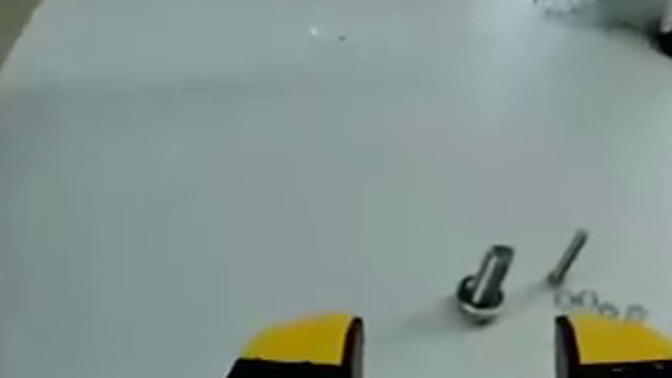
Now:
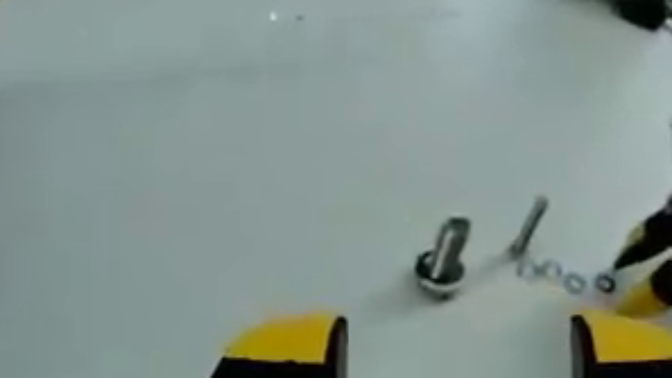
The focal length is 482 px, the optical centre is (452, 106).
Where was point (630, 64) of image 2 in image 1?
[666, 98]
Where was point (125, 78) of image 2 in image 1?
[167, 87]
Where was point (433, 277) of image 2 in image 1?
[474, 301]
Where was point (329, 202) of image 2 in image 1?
[370, 223]
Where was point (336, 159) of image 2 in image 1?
[378, 181]
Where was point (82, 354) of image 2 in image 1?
[113, 358]
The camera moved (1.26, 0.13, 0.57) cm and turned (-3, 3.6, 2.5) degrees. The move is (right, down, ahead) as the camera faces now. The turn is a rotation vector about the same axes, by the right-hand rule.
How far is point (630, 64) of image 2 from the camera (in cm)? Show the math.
Same point in image 1: (666, 98)
Lens distortion: too large to triangulate
Depth by eye ≈ 76.4 cm
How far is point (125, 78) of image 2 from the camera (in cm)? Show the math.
Same point in image 1: (167, 87)
Lens distortion: too large to triangulate
Depth by eye ≈ 43.2 cm
